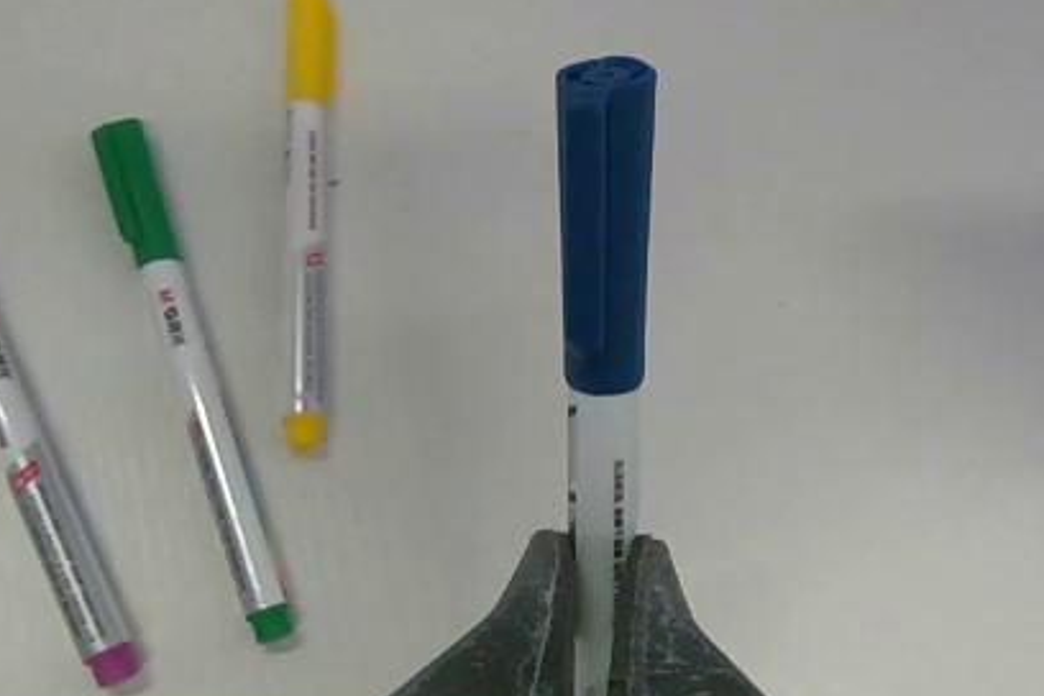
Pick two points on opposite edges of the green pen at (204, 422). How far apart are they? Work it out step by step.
Physical span ≈ 13.9 cm
Opposite edges: (115, 123), (271, 643)
Span in the image = √((271 - 115)² + (643 - 123)²) = 543 px
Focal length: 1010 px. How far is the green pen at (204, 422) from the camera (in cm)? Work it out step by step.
Distance = focal length · physical span / span in the image = 1010 · 13.9 / 543 = 25.9 cm
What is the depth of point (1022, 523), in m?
0.362
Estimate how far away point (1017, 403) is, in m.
0.378
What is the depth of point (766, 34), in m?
0.378
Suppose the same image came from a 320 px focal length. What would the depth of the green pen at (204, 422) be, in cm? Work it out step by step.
Distance = focal length · physical span / span in the image = 320 · 13.9 / 543 = 8.2 cm
